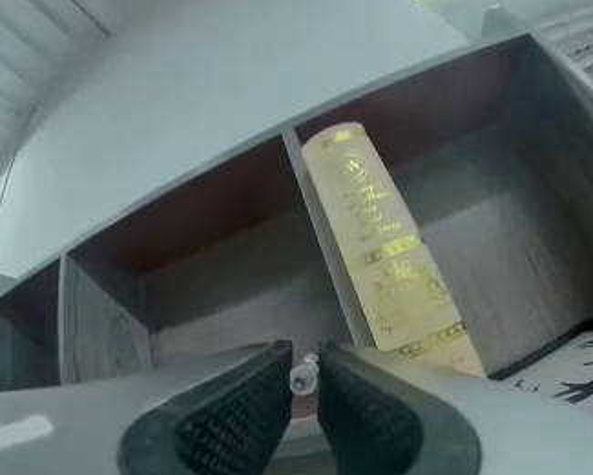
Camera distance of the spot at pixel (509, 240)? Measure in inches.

Roughly 9.8 inches.

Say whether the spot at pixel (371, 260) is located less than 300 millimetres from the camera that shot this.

Yep.

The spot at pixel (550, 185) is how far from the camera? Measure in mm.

The depth is 236 millimetres.

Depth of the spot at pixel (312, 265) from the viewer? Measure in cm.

About 32.0 centimetres from the camera.

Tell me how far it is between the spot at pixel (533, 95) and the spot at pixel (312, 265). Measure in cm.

It comes to 30.4 centimetres.

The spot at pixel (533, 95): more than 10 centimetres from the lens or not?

Yep.

